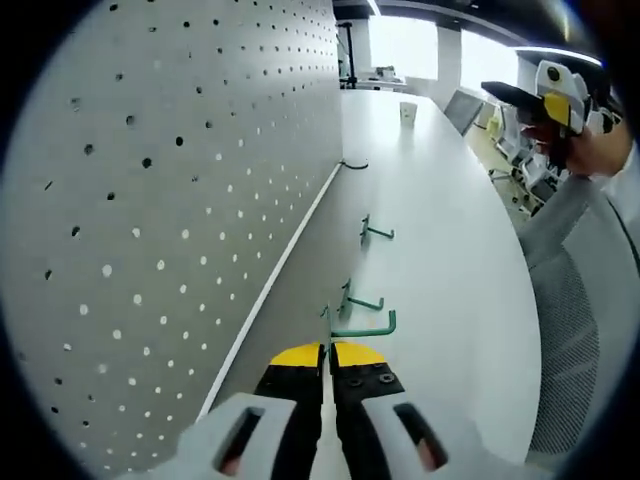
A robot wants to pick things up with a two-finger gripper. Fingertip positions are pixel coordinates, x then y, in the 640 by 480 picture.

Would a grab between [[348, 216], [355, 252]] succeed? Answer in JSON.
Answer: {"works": false, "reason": "misses"}

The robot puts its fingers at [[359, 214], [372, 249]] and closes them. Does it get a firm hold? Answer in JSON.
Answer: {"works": true}

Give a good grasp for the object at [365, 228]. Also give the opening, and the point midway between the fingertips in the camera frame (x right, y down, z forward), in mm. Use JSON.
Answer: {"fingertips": [[342, 243], [389, 222]], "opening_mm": 76, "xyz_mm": [57, -16, 273]}

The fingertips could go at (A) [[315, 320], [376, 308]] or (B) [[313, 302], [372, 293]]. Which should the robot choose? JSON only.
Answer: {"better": "B", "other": "slips"}

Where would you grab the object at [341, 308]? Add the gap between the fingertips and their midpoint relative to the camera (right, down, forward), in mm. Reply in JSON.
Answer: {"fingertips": [[330, 295], [358, 301]], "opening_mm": 30, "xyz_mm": [21, 56, 214]}

